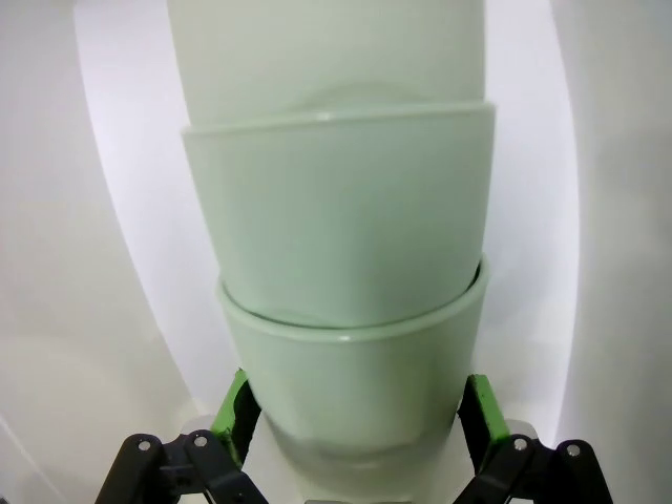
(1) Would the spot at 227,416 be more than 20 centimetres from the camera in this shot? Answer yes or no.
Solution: no
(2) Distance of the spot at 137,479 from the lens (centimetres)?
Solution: 7.0 centimetres
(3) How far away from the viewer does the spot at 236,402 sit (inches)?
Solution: 4.2 inches
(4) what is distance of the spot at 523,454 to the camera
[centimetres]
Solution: 8.1 centimetres
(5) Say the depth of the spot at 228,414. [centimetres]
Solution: 10.2 centimetres
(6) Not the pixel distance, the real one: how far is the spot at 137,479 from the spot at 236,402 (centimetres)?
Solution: 4.1 centimetres
